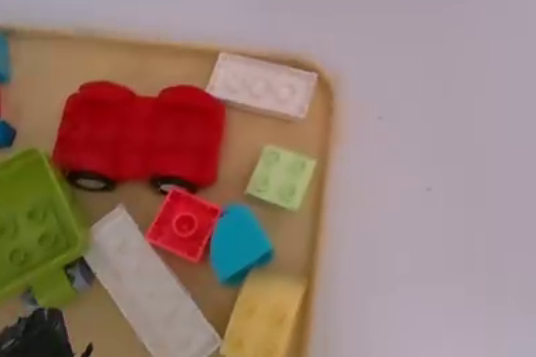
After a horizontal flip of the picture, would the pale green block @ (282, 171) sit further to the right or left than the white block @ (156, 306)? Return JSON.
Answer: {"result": "left"}
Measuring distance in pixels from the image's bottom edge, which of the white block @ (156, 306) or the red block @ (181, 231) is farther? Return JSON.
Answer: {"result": "the red block"}
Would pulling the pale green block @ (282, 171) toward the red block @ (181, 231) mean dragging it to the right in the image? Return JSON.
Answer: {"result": "no"}
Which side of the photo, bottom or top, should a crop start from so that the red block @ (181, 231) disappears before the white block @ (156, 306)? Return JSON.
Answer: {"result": "top"}
